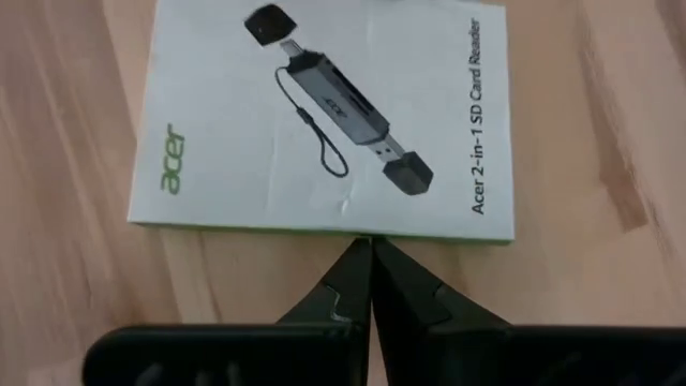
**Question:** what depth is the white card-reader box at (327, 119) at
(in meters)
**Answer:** Looks like 0.112 m.

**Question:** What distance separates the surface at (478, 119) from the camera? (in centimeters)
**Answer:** 11.7 cm.

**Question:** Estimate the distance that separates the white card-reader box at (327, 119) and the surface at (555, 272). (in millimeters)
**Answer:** I get 99 mm.

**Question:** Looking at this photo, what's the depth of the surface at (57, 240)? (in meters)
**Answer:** Close to 0.102 m.

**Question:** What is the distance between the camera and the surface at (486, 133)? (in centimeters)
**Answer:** Roughly 11.7 cm from the viewpoint.

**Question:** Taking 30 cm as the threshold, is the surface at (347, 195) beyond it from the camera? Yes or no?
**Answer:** no

